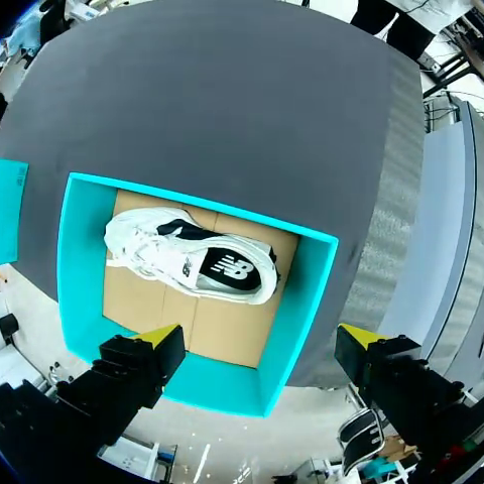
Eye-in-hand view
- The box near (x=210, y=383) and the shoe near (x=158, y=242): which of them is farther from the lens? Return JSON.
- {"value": "box"}
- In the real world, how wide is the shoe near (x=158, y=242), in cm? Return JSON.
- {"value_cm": 8.7}
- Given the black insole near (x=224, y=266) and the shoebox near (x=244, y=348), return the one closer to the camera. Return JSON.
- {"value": "black insole"}
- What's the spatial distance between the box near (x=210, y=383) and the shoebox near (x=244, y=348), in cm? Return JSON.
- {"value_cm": 10.1}
